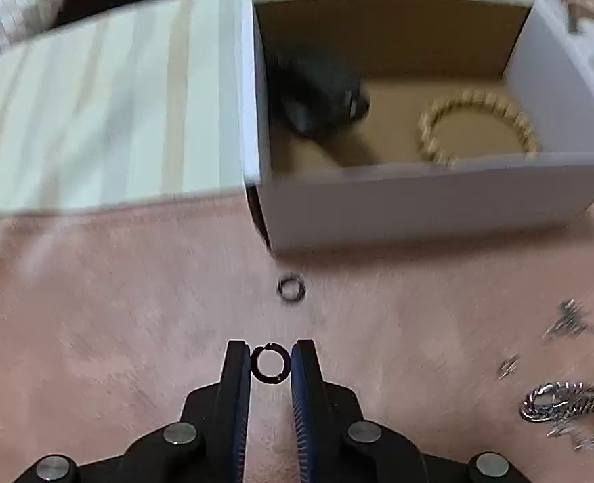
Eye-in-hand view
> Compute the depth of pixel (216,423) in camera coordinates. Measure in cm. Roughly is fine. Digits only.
8
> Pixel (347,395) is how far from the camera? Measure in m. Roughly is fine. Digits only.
0.09
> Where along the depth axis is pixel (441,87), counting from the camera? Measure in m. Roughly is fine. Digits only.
0.25
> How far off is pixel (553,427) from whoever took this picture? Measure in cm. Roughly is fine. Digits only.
17
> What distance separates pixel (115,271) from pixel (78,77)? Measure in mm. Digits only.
175
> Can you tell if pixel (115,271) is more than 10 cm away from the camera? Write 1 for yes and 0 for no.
1
